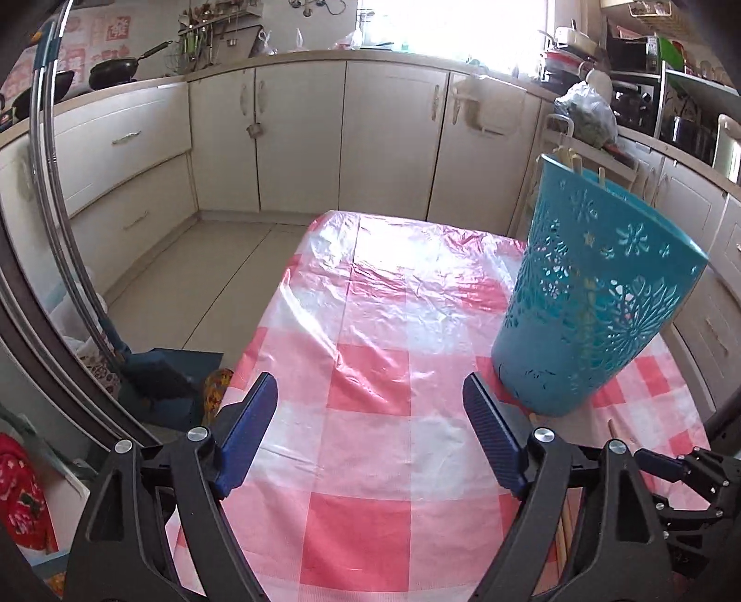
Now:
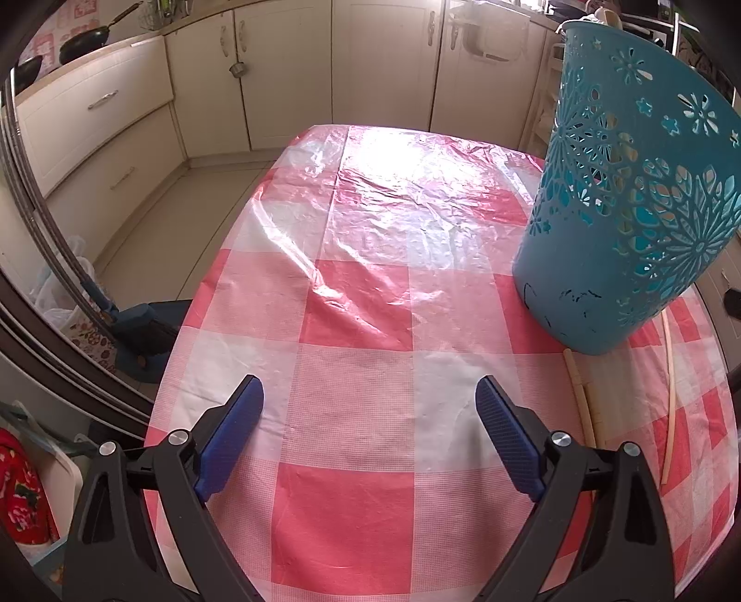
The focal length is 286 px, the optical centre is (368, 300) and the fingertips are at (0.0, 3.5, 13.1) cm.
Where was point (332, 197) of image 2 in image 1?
[348, 289]
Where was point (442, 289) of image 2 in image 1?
[434, 369]
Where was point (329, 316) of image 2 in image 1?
[348, 388]
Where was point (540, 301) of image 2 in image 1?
[510, 377]
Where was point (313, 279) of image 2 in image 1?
[336, 359]
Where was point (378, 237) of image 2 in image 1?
[385, 326]
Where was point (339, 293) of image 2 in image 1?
[355, 371]
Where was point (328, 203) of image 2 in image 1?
[345, 293]
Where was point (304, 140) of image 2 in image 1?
[321, 226]
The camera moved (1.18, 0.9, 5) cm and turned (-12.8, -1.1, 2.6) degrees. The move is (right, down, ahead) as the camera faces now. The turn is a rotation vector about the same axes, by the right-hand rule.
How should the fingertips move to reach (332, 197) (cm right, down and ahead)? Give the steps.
Match in image 1: (348, 289)
Lens distortion: too large to triangulate
Estimated depth ≈ 20.3 cm
Right of the camera ≈ -2.7 cm
Down from the camera ≈ -7.7 cm
Offset = (right, down, depth) − fingertips = (-2.7, -7.7, 20.3) − (0.0, 3.5, 13.1) = (-2.7, -11.2, 7.2) cm
If I closed now, would that point be between the fingertips? no
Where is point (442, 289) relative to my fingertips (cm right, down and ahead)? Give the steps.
Match in image 1: (434, 369)
Lens distortion: too large to triangulate
Estimated depth ≈ 15.7 cm
Right of the camera ≈ 4.2 cm
Down from the camera ≈ -0.7 cm
Offset = (right, down, depth) − fingertips = (4.2, -0.7, 15.7) − (0.0, 3.5, 13.1) = (4.2, -4.2, 2.6) cm
If I closed now, would that point be between the fingertips? no
